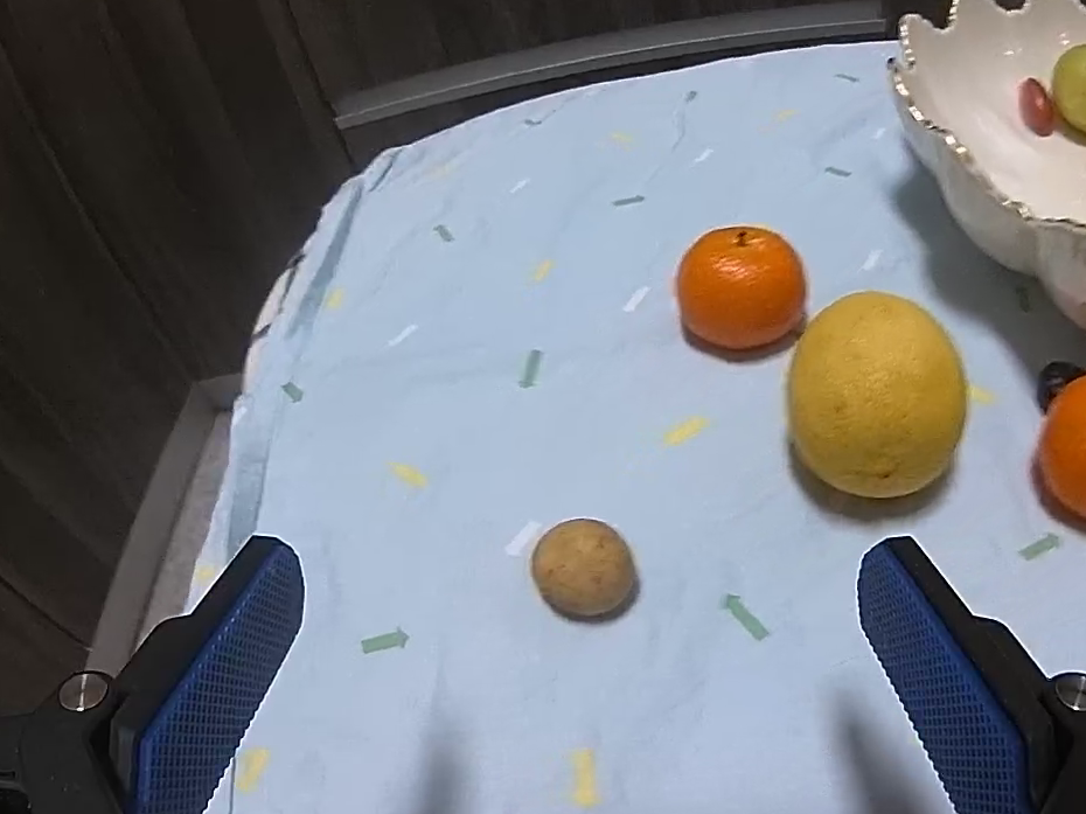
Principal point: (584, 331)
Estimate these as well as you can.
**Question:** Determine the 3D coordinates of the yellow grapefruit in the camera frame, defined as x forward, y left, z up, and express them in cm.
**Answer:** (17.2, -7.6, -1.2)

